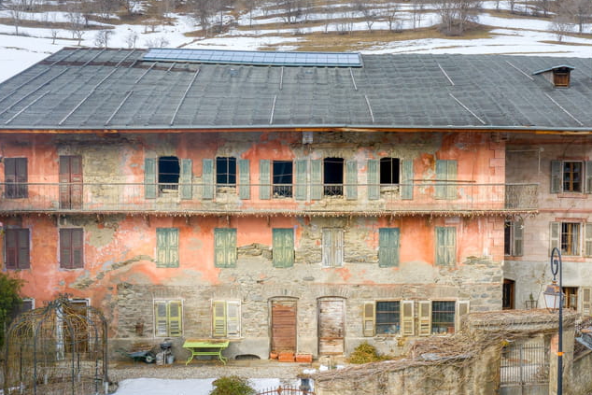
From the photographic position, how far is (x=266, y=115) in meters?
20.9

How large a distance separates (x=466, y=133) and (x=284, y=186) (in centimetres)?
682

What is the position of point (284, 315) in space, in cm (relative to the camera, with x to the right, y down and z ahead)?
(-41, 427, 2098)

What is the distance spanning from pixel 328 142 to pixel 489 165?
5.89 m

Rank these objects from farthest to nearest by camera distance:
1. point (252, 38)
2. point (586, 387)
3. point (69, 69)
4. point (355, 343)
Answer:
point (252, 38)
point (69, 69)
point (355, 343)
point (586, 387)

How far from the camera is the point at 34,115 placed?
837 inches

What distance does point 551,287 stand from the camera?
510 inches

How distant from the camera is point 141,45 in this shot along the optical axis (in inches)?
2861

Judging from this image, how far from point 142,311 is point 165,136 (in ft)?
20.7

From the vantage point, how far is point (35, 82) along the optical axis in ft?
78.6

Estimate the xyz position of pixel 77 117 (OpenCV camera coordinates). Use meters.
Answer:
(-7.63, -2.80, 21.08)

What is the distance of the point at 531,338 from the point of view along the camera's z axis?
1665cm

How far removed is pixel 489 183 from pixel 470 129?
2166 millimetres

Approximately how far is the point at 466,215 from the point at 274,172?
7.03 meters

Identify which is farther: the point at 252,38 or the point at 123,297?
the point at 252,38

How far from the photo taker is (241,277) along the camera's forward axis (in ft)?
68.9

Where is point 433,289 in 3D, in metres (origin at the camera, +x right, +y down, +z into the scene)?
(5.00, 3.32, 20.61)

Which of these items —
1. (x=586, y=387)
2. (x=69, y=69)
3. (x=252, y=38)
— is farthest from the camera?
(x=252, y=38)

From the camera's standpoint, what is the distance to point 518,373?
17.8 metres

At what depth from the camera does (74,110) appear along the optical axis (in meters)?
21.5

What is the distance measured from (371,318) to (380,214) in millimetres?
3868

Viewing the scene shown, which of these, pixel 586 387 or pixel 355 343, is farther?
pixel 355 343

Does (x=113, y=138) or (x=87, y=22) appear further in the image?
(x=87, y=22)
